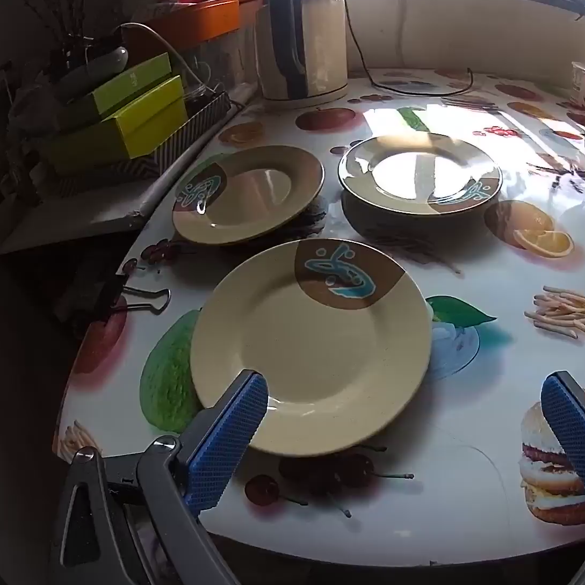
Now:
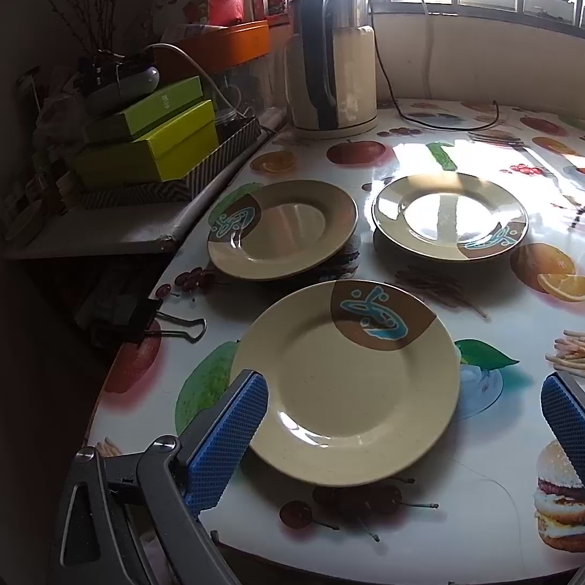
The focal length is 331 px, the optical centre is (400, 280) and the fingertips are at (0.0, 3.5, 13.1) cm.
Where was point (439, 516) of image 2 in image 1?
[415, 487]
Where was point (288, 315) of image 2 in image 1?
[250, 277]
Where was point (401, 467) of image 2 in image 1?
[371, 432]
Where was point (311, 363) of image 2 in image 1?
[275, 326]
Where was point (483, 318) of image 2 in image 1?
[456, 274]
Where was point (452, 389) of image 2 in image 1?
[424, 347]
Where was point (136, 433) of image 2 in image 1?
[104, 415]
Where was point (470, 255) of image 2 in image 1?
[441, 210]
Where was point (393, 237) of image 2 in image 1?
[361, 195]
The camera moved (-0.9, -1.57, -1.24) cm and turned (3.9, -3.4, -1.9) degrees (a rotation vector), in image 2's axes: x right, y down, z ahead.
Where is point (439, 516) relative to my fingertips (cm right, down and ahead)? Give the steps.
Same point in image 1: (415, 487)
Lens distortion: too large to triangulate
Estimated depth ≈ 14.5 cm
Right of the camera ≈ 2.1 cm
Down from the camera ≈ 12.8 cm
From the fingertips = (right, down, depth) − fingertips = (2.1, 12.8, 14.5) − (0.0, 3.5, 13.1) = (2.1, 9.3, 1.4) cm
Is that point where the fingertips would close? no
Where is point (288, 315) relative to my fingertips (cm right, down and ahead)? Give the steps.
Same point in image 1: (250, 277)
Lens distortion: too large to triangulate
Estimated depth ≈ 23.0 cm
Right of the camera ≈ -8.2 cm
Down from the camera ≈ 2.5 cm
From the fingertips = (right, down, depth) − fingertips = (-8.2, 2.5, 23.0) − (0.0, 3.5, 13.1) = (-8.2, -1.0, 9.9) cm
Is that point where the fingertips would close? no
